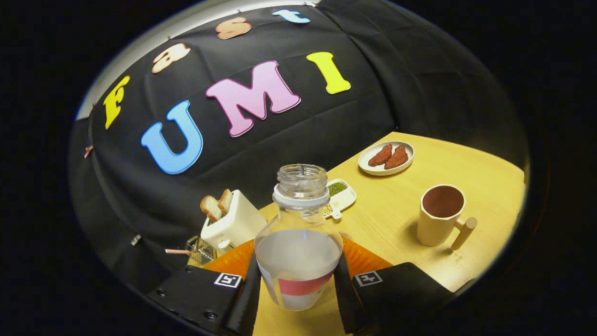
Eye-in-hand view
### How far does the orange coaster at pixel (368, 260) lie from the point of view of this shot (centimetres)? Format: JSON
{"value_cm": 8.0}

### hey which is further back, the fry basket at pixel (200, 249) or the white plate at pixel (386, 157)
Format: JSON
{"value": "white plate"}

### Find the distance between the fry basket at pixel (200, 249) and the wooden table at pixel (403, 205). Use centimetres. Format: JSON
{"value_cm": 60.4}

### How far from the white plate at pixel (386, 157) is the cream toaster at pixel (235, 224) (centimetres)? Format: JSON
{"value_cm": 51.0}

### How far off is the point at (242, 240) from whoever took this picture (centimetres)? Format: JSON
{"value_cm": 30.7}

### I'd like to know which is nearer the camera: the wooden table at pixel (403, 205) or the small white divided dish at pixel (341, 196). Format: JSON
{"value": "wooden table"}

